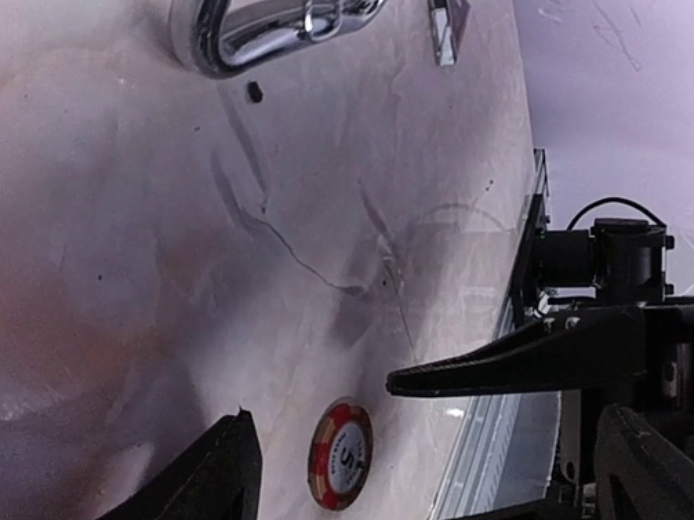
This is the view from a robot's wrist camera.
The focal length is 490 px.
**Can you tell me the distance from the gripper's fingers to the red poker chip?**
Roughly 73 mm.

